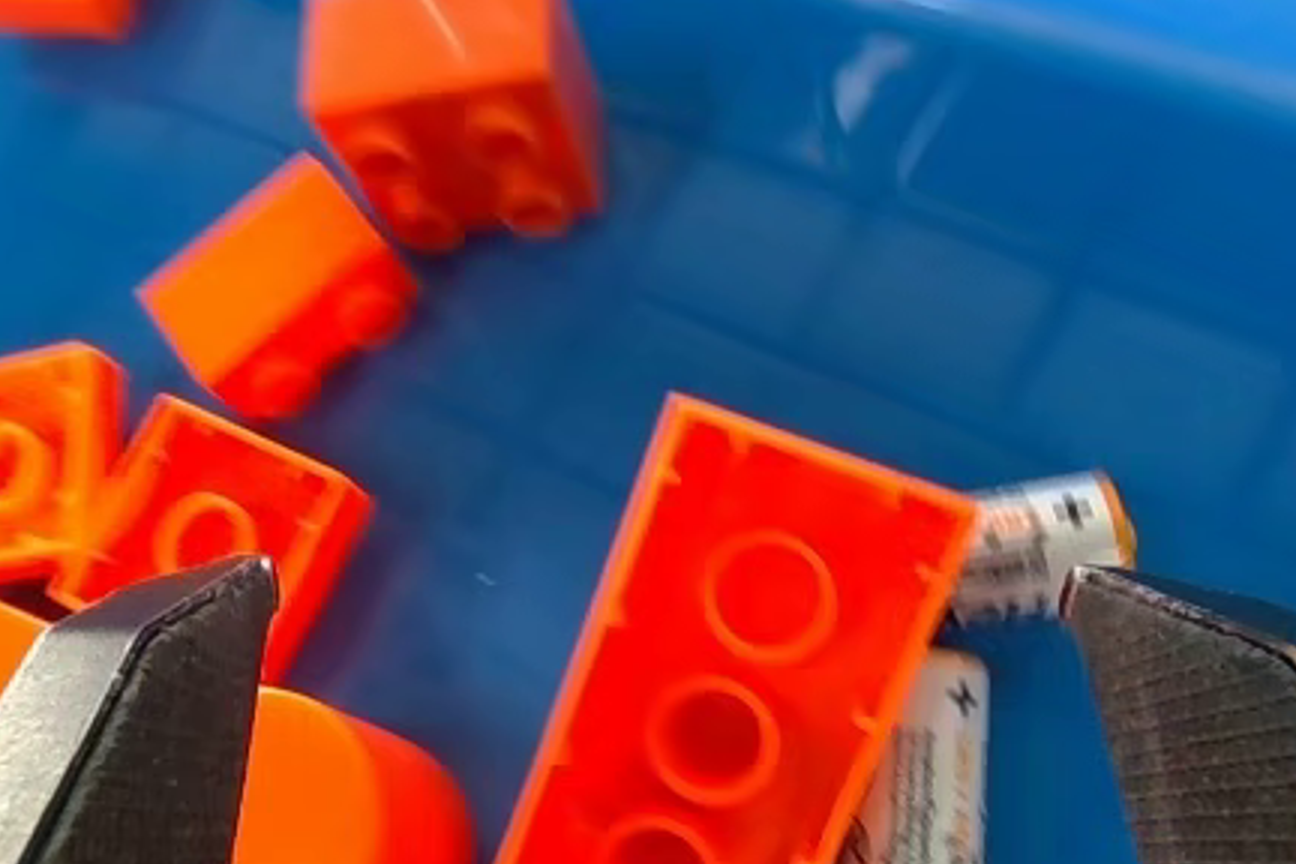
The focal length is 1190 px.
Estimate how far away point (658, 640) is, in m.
0.122
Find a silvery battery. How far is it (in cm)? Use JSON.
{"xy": [1042, 526], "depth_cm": 12.5}
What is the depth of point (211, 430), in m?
0.155
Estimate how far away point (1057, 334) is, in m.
0.139
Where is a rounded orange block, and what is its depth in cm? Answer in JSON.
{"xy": [355, 832], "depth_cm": 11.5}
